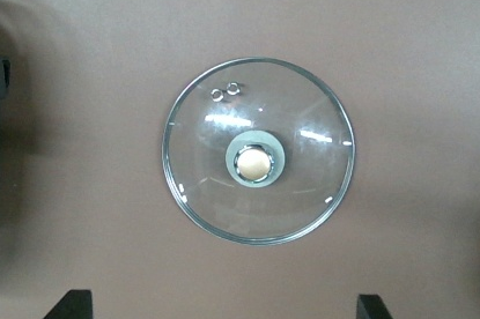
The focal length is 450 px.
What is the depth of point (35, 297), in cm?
62.4
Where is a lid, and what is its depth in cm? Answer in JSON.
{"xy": [258, 143], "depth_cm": 51.7}
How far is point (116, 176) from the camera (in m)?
0.584
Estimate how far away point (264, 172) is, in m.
0.511
